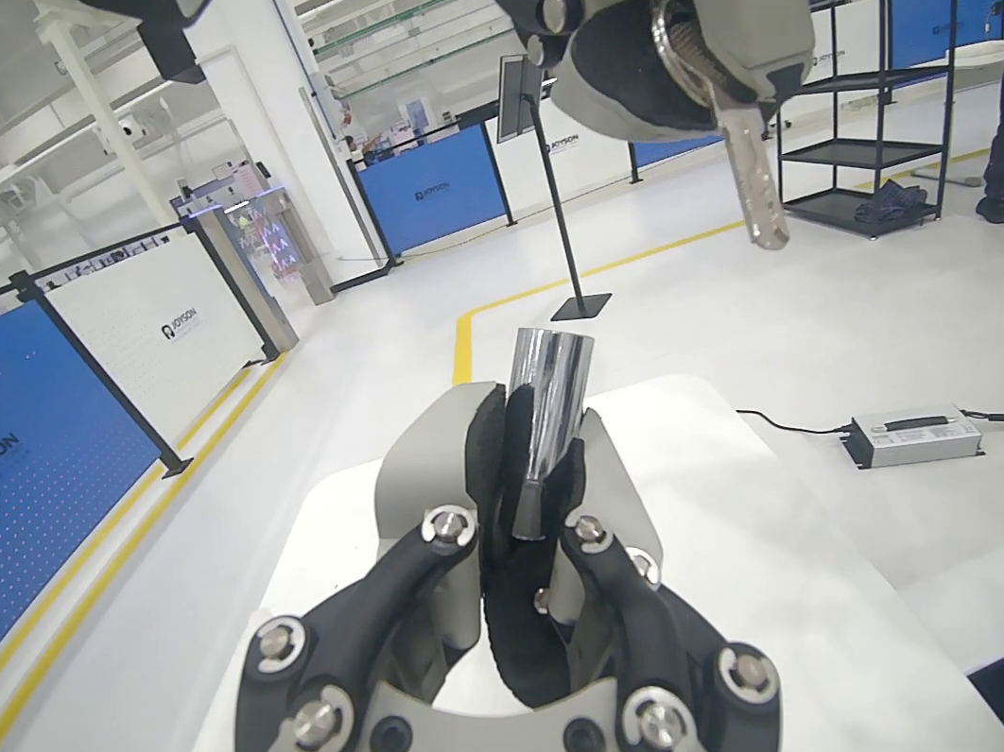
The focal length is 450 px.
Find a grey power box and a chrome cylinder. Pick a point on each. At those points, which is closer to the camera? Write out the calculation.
Grey power box: at (928, 433), depth ~ 106.4 cm
Chrome cylinder: at (550, 367), depth ~ 10.6 cm
Comparison: 10.6 < 106.4
Answer: chrome cylinder
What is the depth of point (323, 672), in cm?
6.6
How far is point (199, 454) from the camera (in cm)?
258.9
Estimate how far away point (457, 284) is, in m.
3.786
